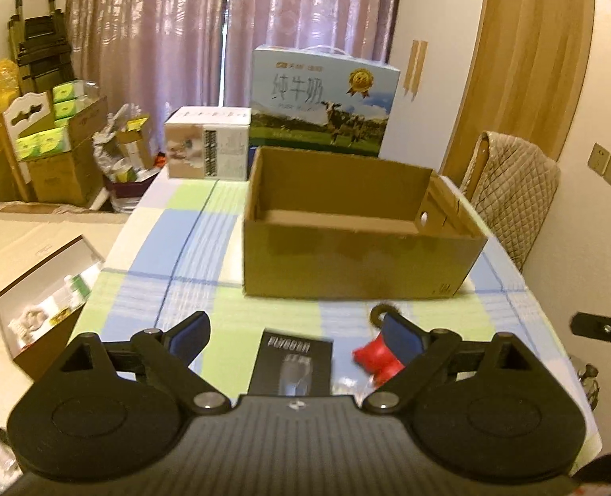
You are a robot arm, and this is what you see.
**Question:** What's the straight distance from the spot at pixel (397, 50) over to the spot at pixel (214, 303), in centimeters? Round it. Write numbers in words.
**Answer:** One hundred thirty-eight centimetres

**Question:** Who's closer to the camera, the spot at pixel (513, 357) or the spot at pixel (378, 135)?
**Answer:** The spot at pixel (513, 357)

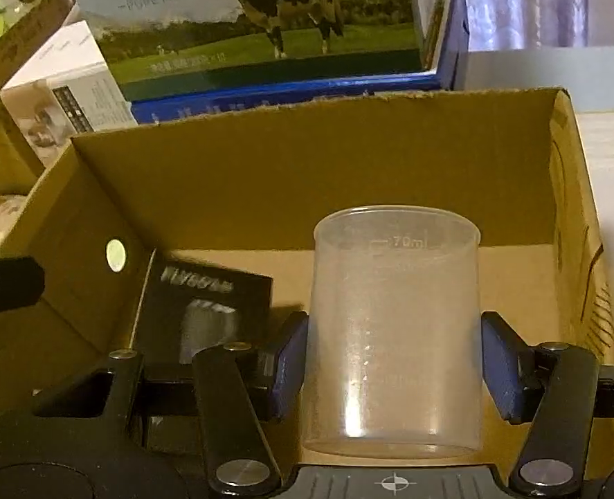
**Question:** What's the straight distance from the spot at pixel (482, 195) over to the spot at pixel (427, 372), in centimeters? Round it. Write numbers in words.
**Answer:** Twenty-one centimetres

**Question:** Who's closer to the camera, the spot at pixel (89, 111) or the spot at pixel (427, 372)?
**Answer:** The spot at pixel (427, 372)

